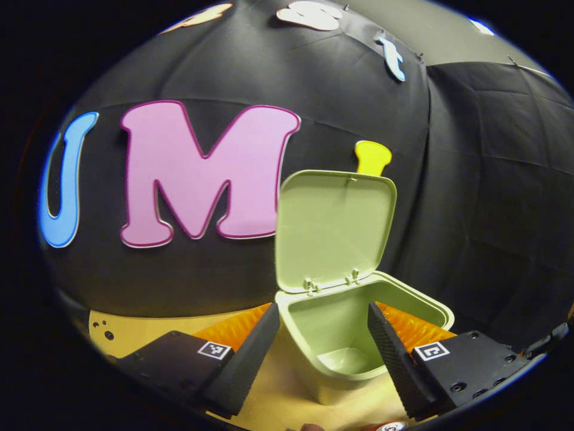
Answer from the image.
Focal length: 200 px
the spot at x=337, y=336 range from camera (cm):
34.4
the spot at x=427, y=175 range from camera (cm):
64.6
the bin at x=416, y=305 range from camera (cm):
21.6
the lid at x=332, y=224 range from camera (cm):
25.6
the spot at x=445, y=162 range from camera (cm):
58.0
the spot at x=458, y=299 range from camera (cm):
50.3
